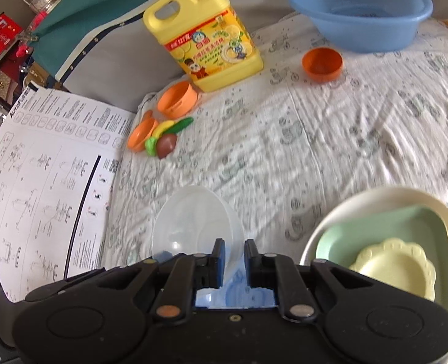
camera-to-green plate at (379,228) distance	18.1 centimeters.
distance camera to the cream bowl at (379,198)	19.0 centimeters.
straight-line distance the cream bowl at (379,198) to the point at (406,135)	10.1 centimeters.
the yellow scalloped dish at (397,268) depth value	15.5 centimeters.
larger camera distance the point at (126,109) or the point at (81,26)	The point at (126,109).
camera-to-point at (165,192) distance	38.6 centimeters.
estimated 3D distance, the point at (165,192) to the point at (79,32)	56.5 centimeters.
